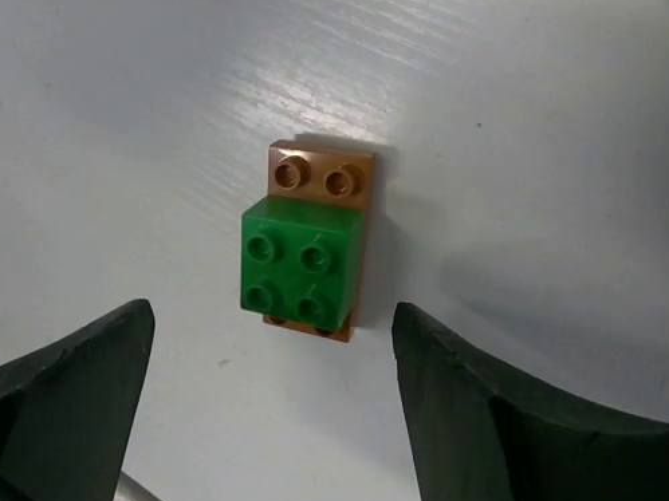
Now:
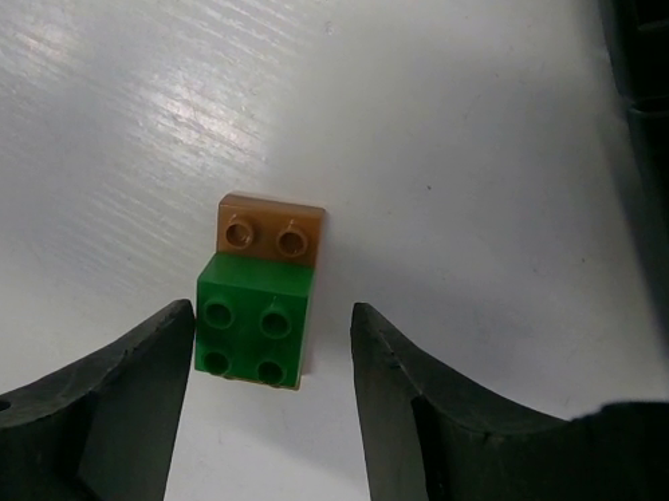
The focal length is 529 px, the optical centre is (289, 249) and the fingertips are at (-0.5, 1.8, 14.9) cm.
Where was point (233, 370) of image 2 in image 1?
[275, 307]
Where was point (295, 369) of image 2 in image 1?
[338, 309]
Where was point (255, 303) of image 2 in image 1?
[297, 238]
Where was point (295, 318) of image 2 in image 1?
[336, 254]
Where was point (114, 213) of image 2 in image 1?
[189, 166]
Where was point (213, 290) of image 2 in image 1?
[256, 225]
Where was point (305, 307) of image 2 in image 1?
[348, 244]
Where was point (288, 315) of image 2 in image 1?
[329, 250]
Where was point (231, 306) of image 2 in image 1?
[272, 240]
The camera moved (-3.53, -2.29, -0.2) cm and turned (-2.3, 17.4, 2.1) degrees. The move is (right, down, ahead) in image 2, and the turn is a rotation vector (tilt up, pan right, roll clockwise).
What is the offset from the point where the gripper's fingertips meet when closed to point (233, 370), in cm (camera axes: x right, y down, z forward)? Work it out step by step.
Match in image 1: (275, 307)
Lens distortion: small
Corrected for the turn = (275, 307) rotated by (2.3, -17.4, -2.1) degrees = (110, 292)
Parallax in x = 110 - 233 = -123 px
Pixels from centre = 110 - 289 = -179 px
Depth = (focal length · move right - pixels from centre · move ahead) / parallax = (529 · (-3.53) - (-179) · (-0.2)) / (-123) = (-1867.37 - 35.8) / (-123) = -1903.17 / (-123) = 15.5 cm
Right of the camera = (x - centre x) · depth / focal length = (233 - 289) · 15.5 / 529 = -1.6 cm
Down from the camera = (y - centre y) · depth / focal length = (370 - 249) · 15.5 / 529 = 3.5 cm
Offset = (right, down, depth) - fingertips = (-1.6, 3.5, 15.5) - (-0.5, 1.8, 14.9) = (-1.1, 1.7, 0.6) cm
Between the fingers? maybe
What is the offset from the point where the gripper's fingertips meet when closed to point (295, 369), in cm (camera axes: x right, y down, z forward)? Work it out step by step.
Match in image 1: (338, 309)
Lens distortion: small
Corrected for the turn = (338, 309) rotated by (2.3, -17.4, -2.1) degrees = (177, 289)
Parallax in x = 177 - 295 = -118 px
Pixels from centre = 177 - 289 = -112 px
Depth = (focal length · move right - pixels from centre · move ahead) / parallax = (529 · (-3.53) - (-112) · (-0.2)) / (-118) = (-1867.37 - 22.4) / (-118) = -1889.77 / (-118) = 16.0 cm
Right of the camera = (x - centre x) · depth / focal length = (295 - 289) · 16.0 / 529 = 0.2 cm
Down from the camera = (y - centre y) · depth / focal length = (369 - 249) · 16.0 / 529 = 3.6 cm
Offset = (right, down, depth) - fingertips = (0.2, 3.6, 16.0) - (-0.5, 1.8, 14.9) = (0.7, 1.8, 1.1) cm
Between the fingers? no
